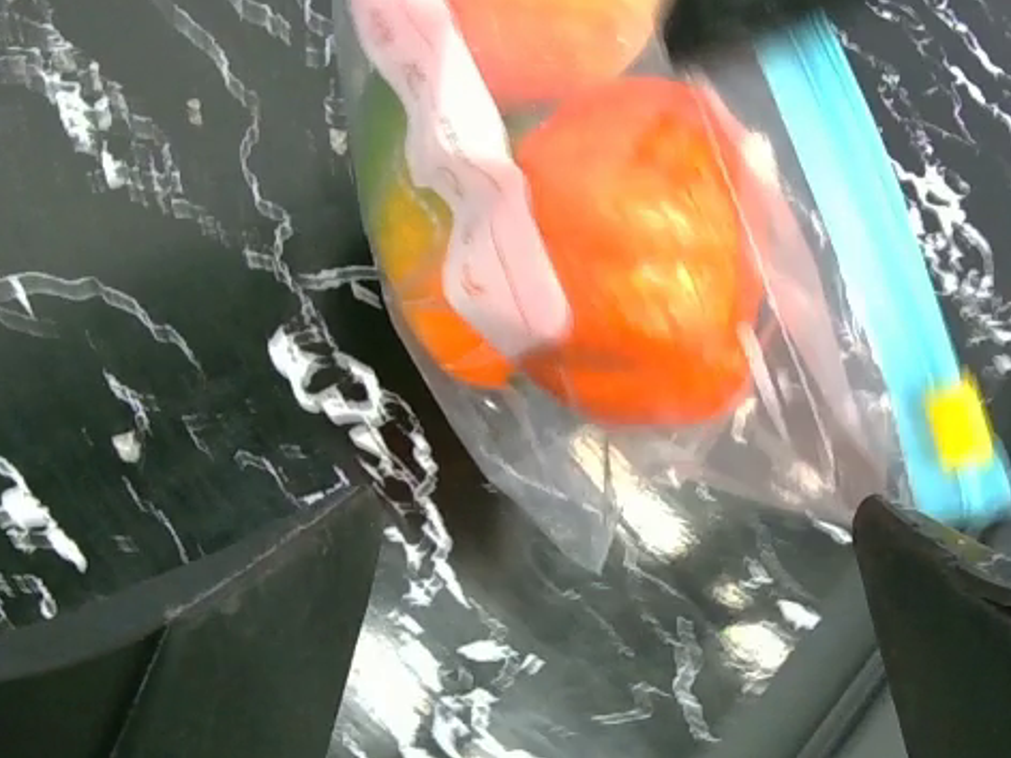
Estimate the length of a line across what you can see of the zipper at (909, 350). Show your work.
Real size ≈ 9.9 cm
Edges: (786, 33), (977, 526)
Size in the image = √((977 − 786)² + (526 − 33)²) = 529 px
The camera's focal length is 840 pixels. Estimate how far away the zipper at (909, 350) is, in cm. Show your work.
Distance from the camera = focal length × real size / size in the image = 840 × 9.9 / 529 = 15.7 cm
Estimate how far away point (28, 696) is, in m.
0.061
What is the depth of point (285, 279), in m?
0.286
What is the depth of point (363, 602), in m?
0.143
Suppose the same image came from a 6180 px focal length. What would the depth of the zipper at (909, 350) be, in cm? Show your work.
Distance from the camera = focal length × real size / size in the image = 6180 × 9.9 / 529 = 115.7 cm
